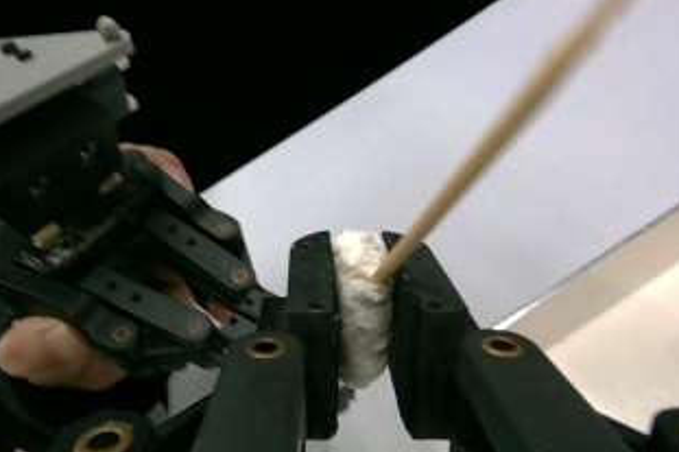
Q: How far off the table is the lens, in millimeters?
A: 162 mm
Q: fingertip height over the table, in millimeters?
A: 95 mm
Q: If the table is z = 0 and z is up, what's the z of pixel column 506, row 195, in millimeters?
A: 0 mm
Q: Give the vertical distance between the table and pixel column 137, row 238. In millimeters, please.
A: 106 mm
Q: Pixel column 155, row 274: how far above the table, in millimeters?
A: 88 mm
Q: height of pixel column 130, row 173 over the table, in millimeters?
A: 122 mm
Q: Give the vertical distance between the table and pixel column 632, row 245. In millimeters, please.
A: 17 mm
